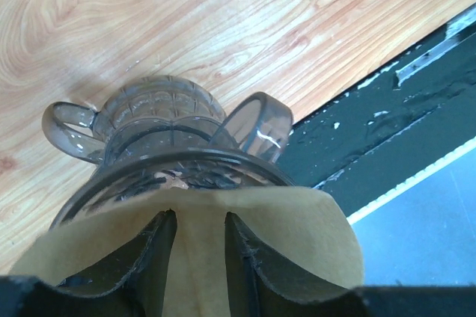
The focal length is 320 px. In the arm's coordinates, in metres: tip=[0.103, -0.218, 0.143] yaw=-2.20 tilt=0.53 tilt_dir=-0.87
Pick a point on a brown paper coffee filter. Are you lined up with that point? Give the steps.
Brown paper coffee filter: pixel (66, 254)
Where the gripper would land: (175, 140)
Gap right in the image ≈ -0.050 m
Gap up in the image ≈ 0.004 m
Image right, in the arm's axes = (cos(yaw), sin(yaw)) = (cos(-2.20), sin(-2.20)) = (-0.589, -0.808)
Image up, in the arm's axes = (-sin(yaw), cos(yaw)) = (0.808, -0.589)
Move = gap right × image right + gap up × image up = -0.050 × (-0.589, -0.808) + 0.004 × (0.808, -0.589) = (0.033, 0.038) m
New position = tip + move = (0.103, -0.218) + (0.033, 0.038) = (0.136, -0.180) m
Length of the move = √(0.033² + 0.038²) = 0.050 m
Lined up (within 0.02 m)? 0.050 ≥ 0.02, so no
